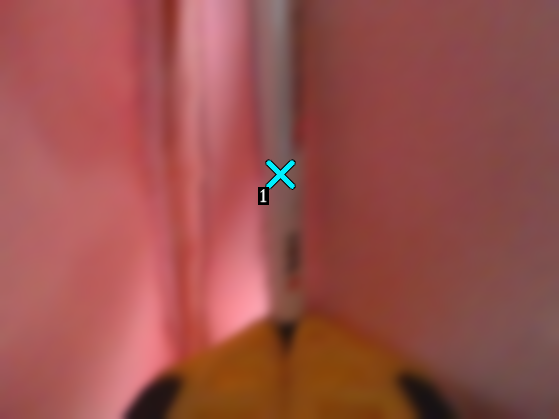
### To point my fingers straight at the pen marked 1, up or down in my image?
up

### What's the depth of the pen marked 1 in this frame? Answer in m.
0.074

